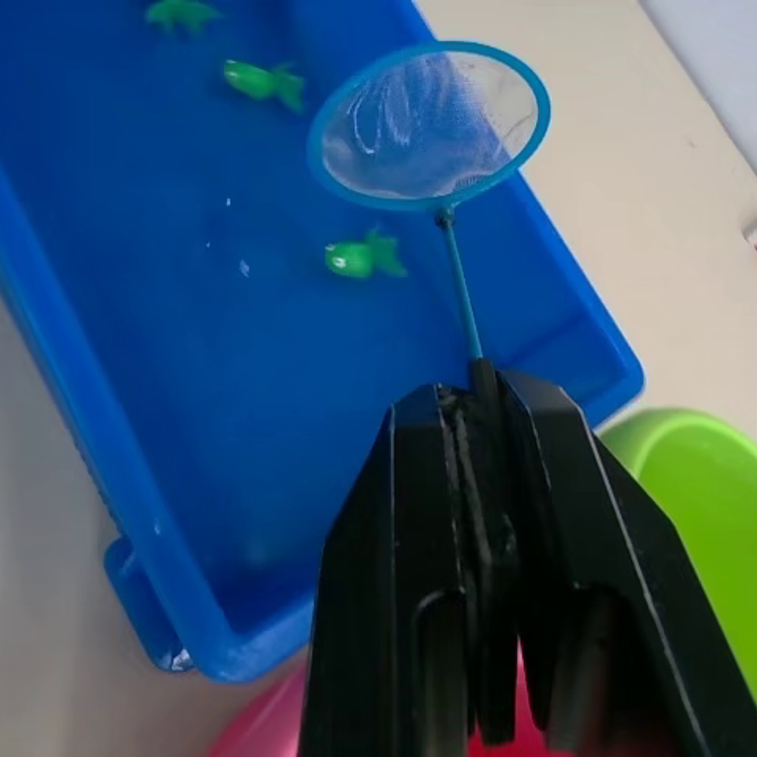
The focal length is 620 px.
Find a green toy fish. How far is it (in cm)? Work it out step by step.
Position in the image: (259, 82)
Opposite edges: (224, 65), (302, 91)
Apparent span = √((302 − 224)² + (91 − 65)²) = 82 px
Real span ≈ 3.5 cm
Distance from the camera = focal length × real span ÷ apparent span = 620 × 3.5 ÷ 82 = 26.5 cm
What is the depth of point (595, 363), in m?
0.254
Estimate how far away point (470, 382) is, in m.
0.091
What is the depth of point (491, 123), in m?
0.197
